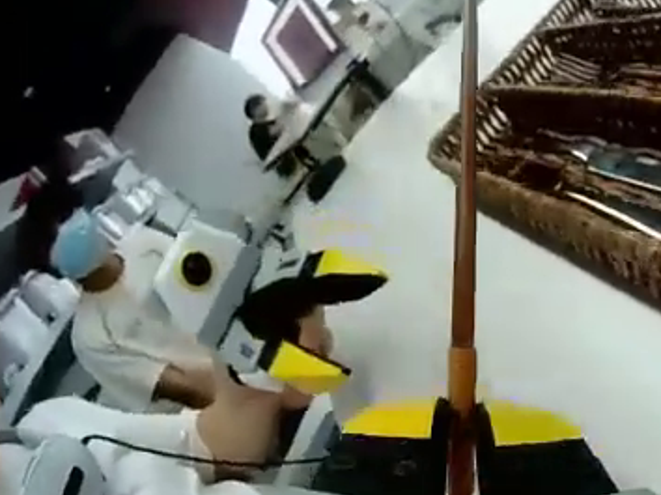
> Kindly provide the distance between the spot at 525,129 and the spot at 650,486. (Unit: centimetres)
28.6 centimetres.
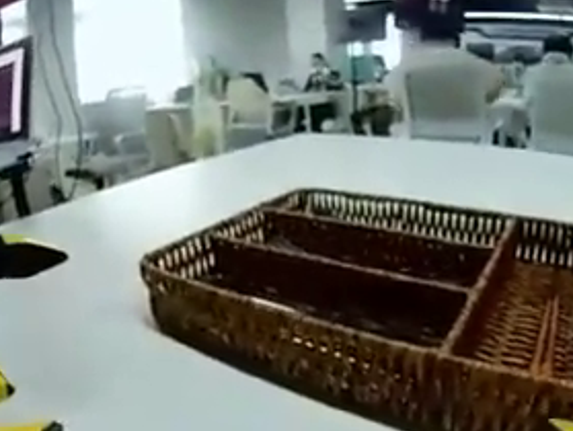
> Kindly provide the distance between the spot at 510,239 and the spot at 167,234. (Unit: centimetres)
41.1 centimetres.
